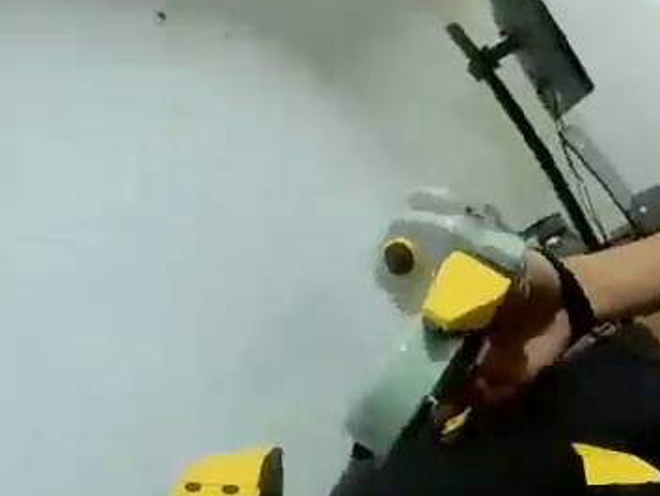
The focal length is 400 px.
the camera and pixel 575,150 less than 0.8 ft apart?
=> no
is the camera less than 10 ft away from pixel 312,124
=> yes
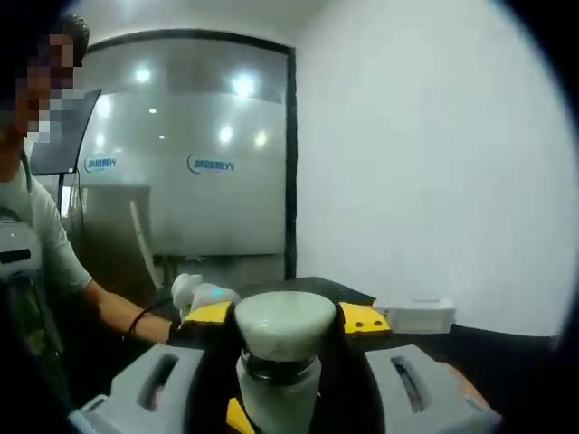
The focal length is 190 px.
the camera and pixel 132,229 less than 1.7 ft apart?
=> no
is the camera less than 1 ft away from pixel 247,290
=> no
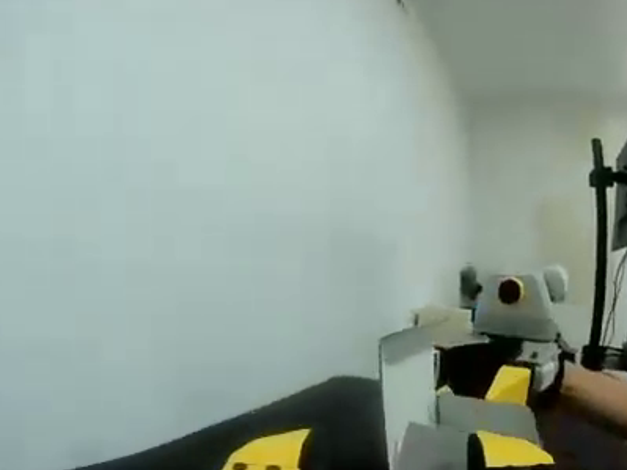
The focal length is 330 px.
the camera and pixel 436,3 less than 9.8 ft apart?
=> yes
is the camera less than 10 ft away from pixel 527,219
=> yes
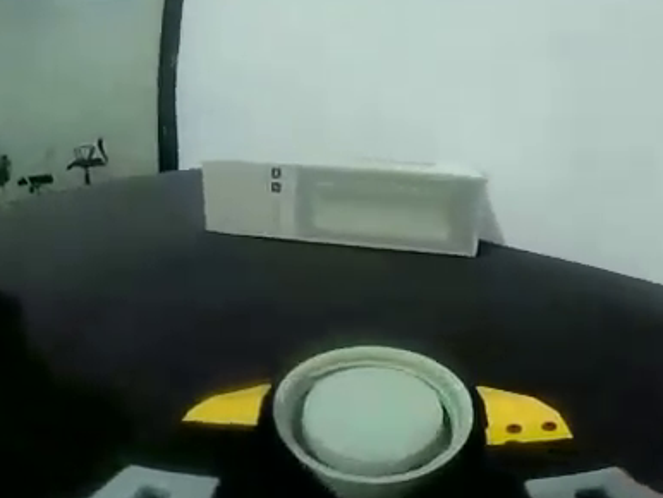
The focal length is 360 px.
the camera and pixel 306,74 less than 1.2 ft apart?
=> no
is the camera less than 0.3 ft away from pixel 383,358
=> no
